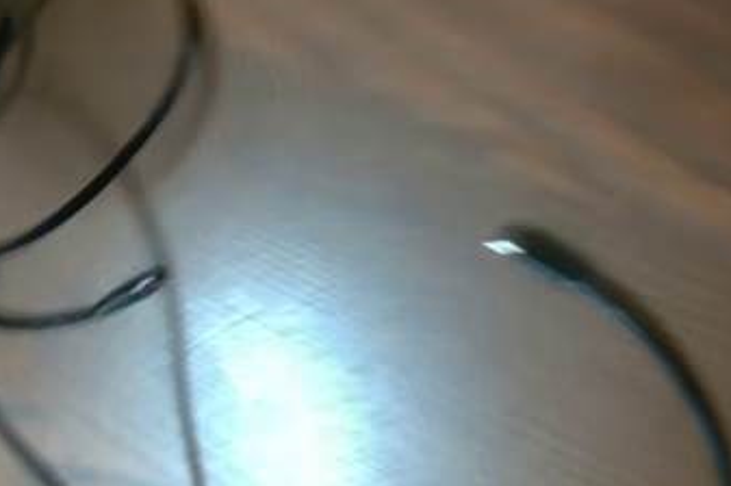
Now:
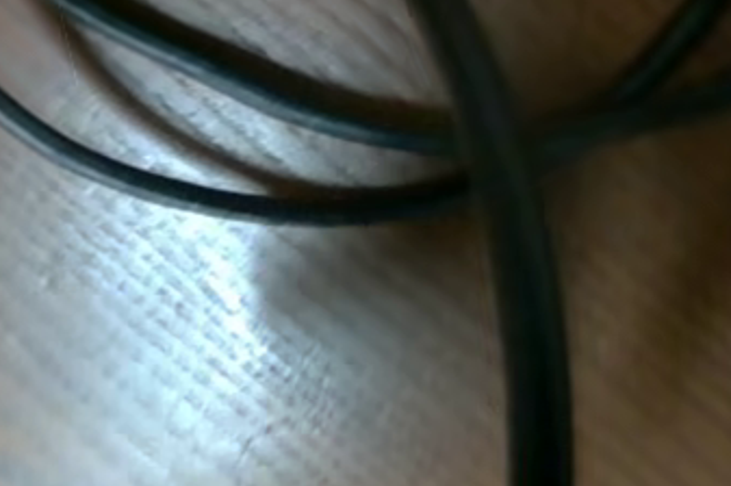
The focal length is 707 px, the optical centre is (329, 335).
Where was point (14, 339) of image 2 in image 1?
[143, 411]
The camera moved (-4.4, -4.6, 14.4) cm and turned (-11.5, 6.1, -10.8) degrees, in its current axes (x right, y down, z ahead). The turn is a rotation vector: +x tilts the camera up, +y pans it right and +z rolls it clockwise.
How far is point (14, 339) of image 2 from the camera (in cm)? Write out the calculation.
Match in image 1: (143, 411)
Lens distortion: small
Without the rotation = (143, 411) rotated by (11.5, -6.1, 10.8) degrees = (61, 224)
Parallax in y = 224 − 339 = -115 px
Pixels from centre = 224 − 335 = -111 px
Depth = (focal length × move down − pixels from centre × move ahead) ÷ parallax = (707 × (-4.6) − (-111) × 14.4) ÷ (-115) = (-3252.2 − (-1598.4)) ÷ (-115) = -1653.8 ÷ (-115) = 14.4 cm
